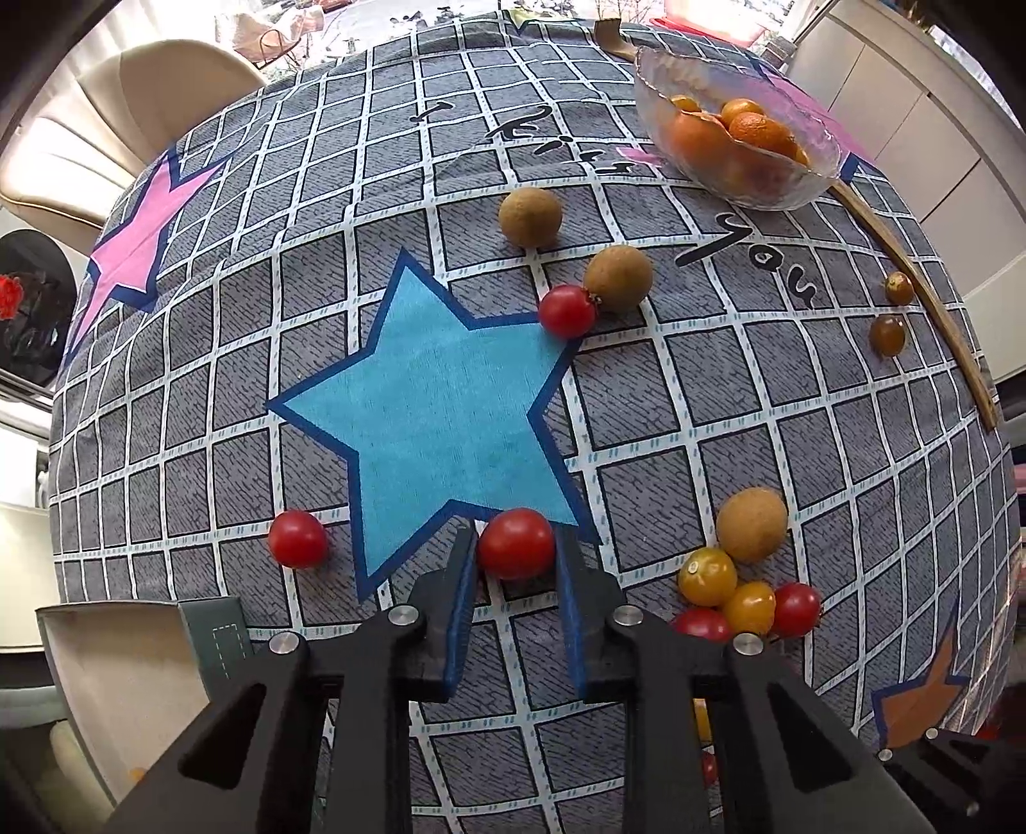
**Please estimate how far the blue star at x=433, y=415 lies from the red cherry tomato at x=518, y=539. [centimeters] Digits only.**
6

**Estimate the camera's range to the blue star at x=433, y=415. [centimeters] Digits only.**
14

**How much jaw opening does the red cherry tomato at x=518, y=539 require (centimeters)? Digits only.**
2

**Let me know the depth of the red cherry tomato at x=518, y=539. [centimeters] Digits only.**
11

